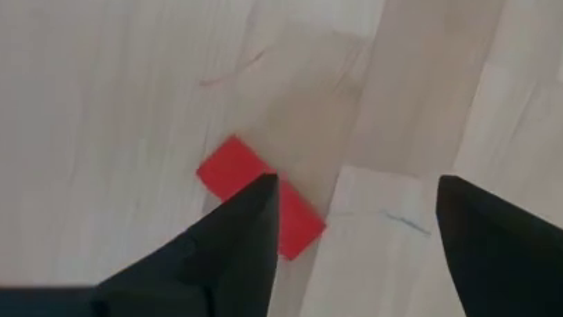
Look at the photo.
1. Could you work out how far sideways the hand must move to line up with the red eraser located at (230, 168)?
3.9 cm left.
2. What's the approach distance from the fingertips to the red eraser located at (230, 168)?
5.1 cm.
